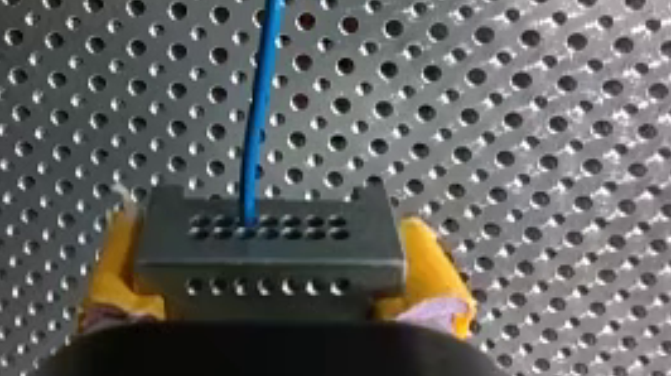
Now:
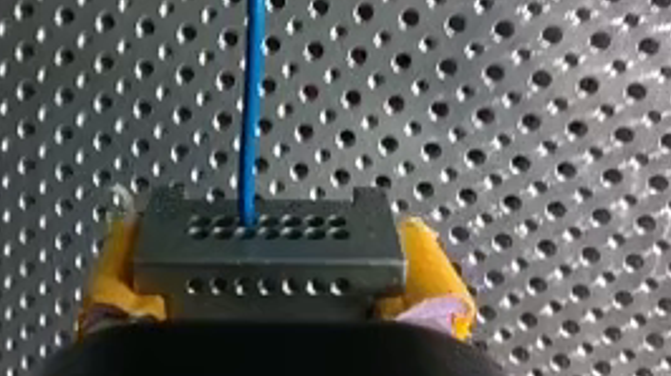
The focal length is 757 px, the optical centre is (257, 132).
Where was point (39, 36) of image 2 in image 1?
out of view
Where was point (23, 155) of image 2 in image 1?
out of view
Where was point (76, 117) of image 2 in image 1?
out of view
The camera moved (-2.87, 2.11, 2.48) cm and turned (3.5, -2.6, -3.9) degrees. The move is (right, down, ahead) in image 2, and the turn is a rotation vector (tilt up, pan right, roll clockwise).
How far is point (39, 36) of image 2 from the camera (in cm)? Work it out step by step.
Match in image 1: out of view, so can't triangulate
Depth by eye ≈ 36.8 cm
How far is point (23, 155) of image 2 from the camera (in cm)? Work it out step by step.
Match in image 1: out of view, so can't triangulate
Depth by eye ≈ 39.1 cm
